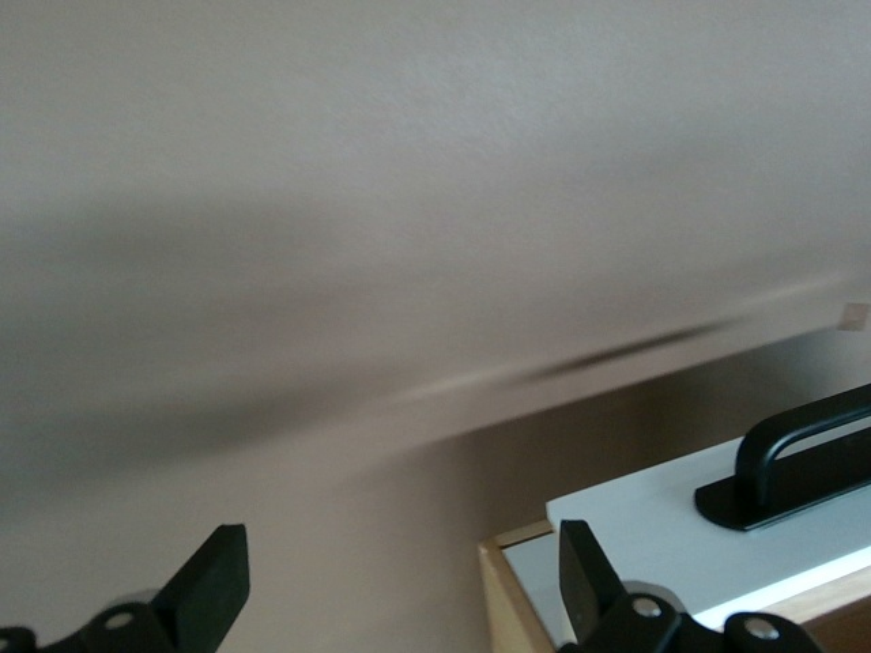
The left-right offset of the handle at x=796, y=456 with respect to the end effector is 178 mm right.
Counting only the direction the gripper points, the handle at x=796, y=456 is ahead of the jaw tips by 81 mm.
